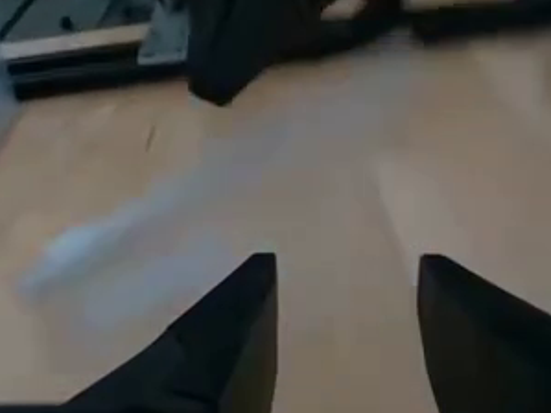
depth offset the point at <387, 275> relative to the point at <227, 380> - 269 mm.
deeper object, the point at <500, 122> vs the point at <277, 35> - The point at <500, 122>.
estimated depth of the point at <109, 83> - 584 mm.
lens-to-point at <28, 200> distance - 442 mm.
